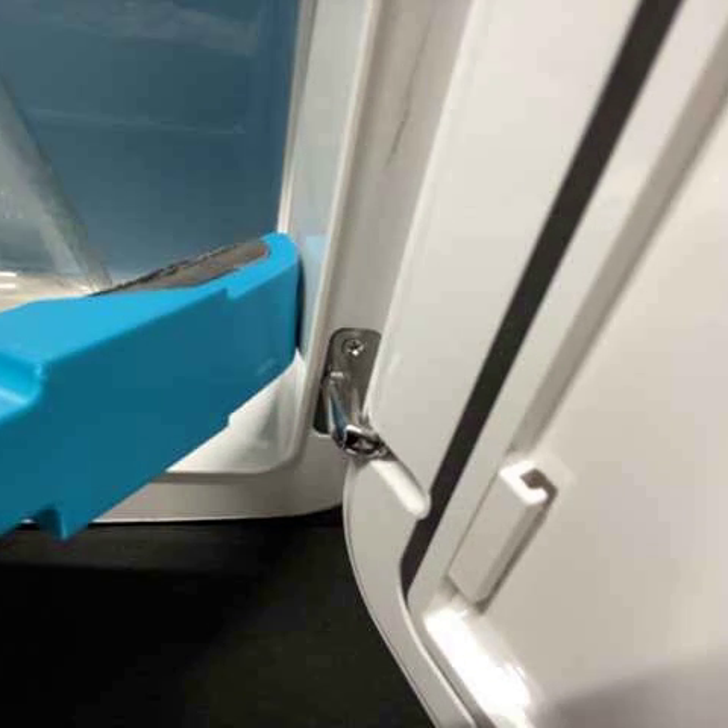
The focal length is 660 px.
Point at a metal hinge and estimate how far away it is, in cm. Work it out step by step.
Location: (352, 352)
Endpoints: (347, 329), (356, 456)
Apparent span = sqrt((356 - 347)^2 + (456 - 329)^2) = 127 px
Real span: about 2.9 cm
Distance from the camera = focal length * real span / apparent span = 660 * 2.9 / 127 = 15.1 cm
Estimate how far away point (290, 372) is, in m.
0.18
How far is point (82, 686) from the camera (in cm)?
16.2
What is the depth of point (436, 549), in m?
0.14
